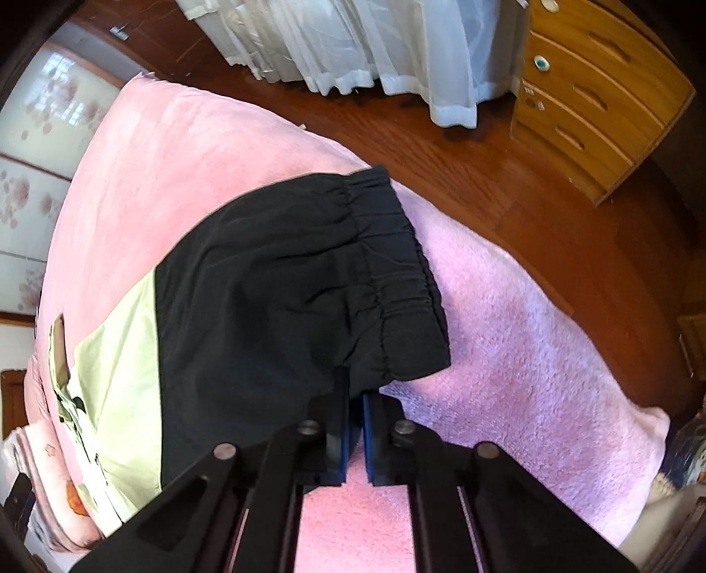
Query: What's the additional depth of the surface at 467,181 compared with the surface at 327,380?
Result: approximately 19.4 in
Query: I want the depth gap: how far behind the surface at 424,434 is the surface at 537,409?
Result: approximately 0.9 in
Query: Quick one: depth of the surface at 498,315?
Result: approximately 4.4 in
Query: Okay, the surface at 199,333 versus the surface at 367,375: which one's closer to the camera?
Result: the surface at 367,375
